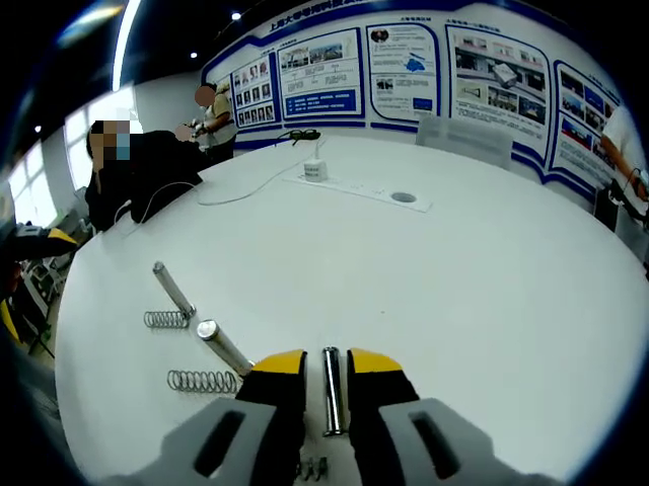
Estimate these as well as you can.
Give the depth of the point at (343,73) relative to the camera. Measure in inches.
The camera is 64.3 in from the point at (343,73).
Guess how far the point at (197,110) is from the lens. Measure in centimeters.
318.1 cm, roughly.
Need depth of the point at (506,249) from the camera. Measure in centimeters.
It's roughly 20.3 cm from the lens.
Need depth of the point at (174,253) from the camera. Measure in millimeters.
Its depth is about 238 mm.
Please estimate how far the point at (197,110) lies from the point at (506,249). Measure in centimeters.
519.0 cm
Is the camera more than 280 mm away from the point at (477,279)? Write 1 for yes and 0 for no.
0
